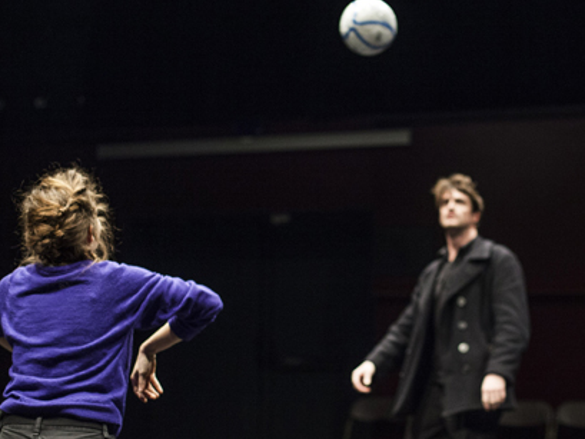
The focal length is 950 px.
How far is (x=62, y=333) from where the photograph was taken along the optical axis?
255cm

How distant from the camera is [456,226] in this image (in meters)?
4.81

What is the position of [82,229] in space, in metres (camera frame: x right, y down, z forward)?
(-0.58, 0.03, 2.63)

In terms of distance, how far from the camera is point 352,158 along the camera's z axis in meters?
7.59

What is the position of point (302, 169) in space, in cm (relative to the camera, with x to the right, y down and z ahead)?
(8, -41, 771)

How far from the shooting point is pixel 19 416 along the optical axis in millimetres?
2508

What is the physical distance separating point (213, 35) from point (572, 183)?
9.98ft

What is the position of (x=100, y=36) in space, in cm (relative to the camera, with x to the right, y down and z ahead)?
(-159, -153, 801)

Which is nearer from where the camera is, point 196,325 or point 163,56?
point 196,325

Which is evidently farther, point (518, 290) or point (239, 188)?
point (239, 188)

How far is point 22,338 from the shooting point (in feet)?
8.47

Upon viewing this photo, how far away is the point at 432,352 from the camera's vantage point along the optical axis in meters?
4.76

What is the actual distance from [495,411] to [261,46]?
3963 millimetres

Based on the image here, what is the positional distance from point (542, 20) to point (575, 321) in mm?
2261

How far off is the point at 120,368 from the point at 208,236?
17.6 ft

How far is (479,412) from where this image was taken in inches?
174

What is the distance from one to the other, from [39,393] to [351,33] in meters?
4.53

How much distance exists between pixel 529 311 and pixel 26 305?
5219 mm

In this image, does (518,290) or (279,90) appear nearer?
(518,290)

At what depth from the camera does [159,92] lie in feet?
25.4

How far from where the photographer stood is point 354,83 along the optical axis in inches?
285

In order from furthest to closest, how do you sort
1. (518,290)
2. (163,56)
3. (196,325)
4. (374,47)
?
(163,56) > (374,47) > (518,290) > (196,325)

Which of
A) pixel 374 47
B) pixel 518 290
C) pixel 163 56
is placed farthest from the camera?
pixel 163 56
